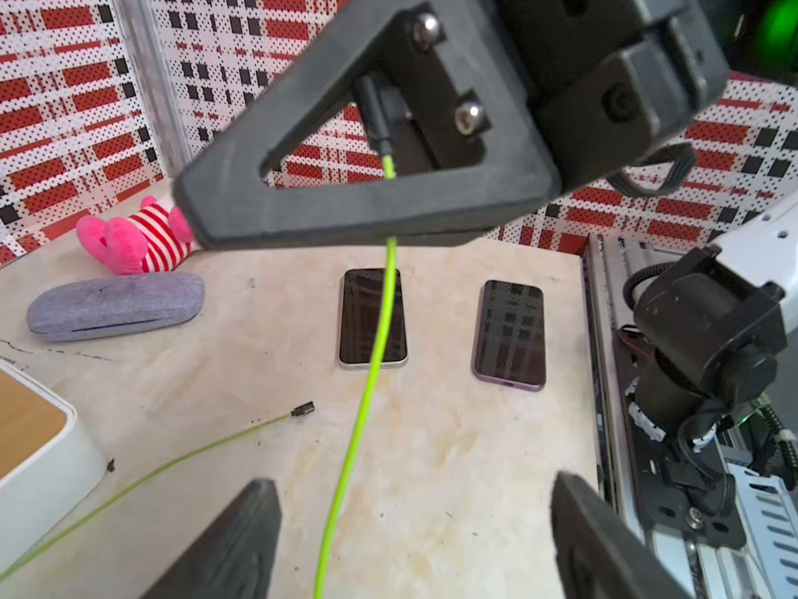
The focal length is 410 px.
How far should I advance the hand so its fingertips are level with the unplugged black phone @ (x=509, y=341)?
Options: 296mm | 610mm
296mm
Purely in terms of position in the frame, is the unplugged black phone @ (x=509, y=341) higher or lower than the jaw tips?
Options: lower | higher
higher
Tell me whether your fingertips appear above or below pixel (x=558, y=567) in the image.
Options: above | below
above
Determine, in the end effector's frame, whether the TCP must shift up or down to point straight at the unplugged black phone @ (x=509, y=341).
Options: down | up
down
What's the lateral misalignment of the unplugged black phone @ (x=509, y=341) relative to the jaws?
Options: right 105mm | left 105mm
right 105mm
